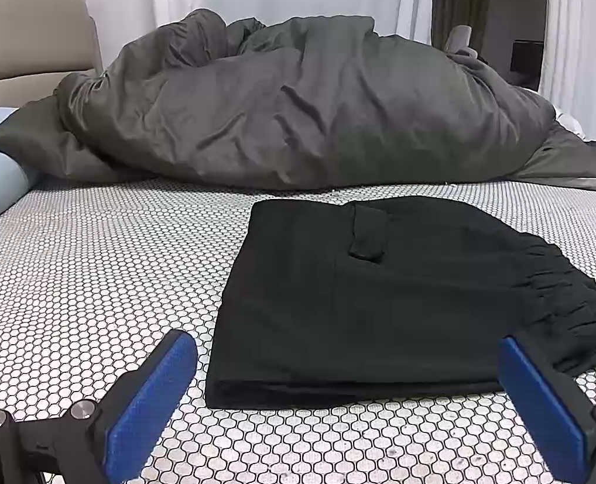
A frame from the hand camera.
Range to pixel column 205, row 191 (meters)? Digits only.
0.654

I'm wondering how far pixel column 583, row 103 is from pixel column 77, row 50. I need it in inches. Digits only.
118.8

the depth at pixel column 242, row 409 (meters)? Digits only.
0.246

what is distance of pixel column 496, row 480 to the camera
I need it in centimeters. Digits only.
17.5

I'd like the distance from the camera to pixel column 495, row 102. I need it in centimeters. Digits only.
69.8

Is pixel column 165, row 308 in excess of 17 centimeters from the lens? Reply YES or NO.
YES

